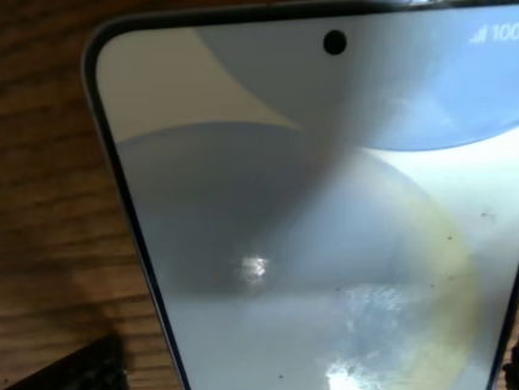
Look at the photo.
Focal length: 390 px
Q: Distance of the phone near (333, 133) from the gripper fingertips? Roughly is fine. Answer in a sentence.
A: The gap between the jaw tips and the phone near (333, 133) is about 55 millimeters.
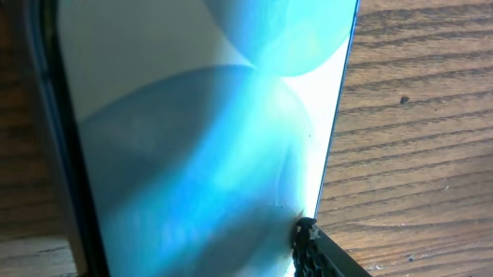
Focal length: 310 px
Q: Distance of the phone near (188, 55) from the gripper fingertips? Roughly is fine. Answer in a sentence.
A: The gap between the jaw tips and the phone near (188, 55) is about 59 millimeters.
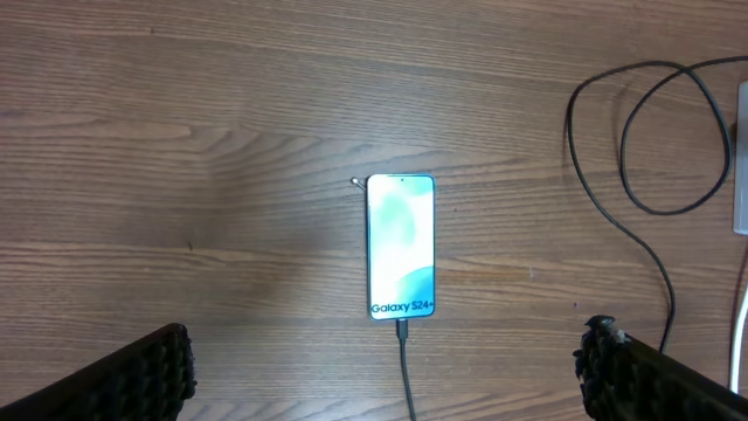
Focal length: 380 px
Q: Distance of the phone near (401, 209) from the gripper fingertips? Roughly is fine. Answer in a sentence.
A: The gap between the jaw tips and the phone near (401, 209) is about 322 millimeters.
